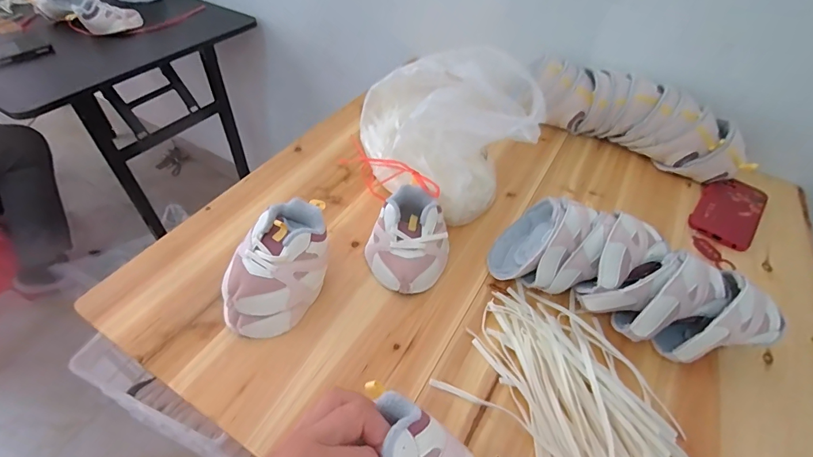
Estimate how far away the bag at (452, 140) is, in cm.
59.2
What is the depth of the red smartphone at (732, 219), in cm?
61.8
